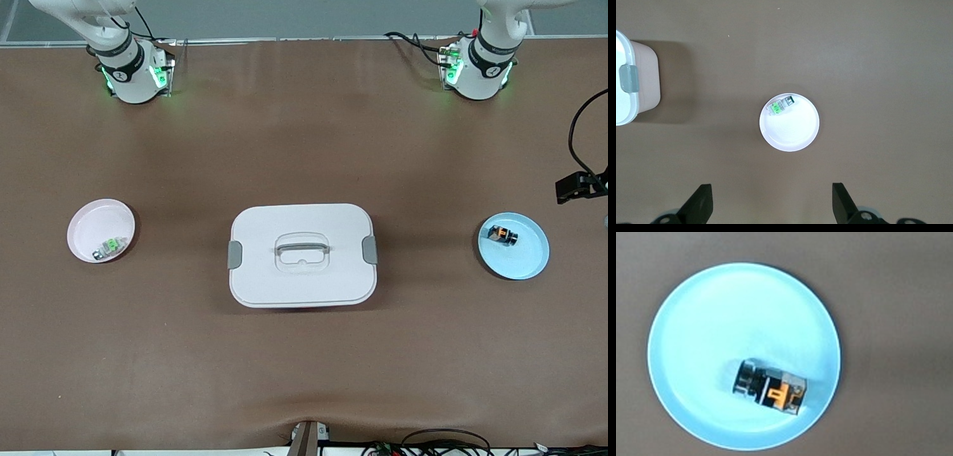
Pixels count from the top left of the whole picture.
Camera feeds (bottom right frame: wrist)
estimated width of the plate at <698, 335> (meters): 0.186
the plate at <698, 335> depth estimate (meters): 0.501
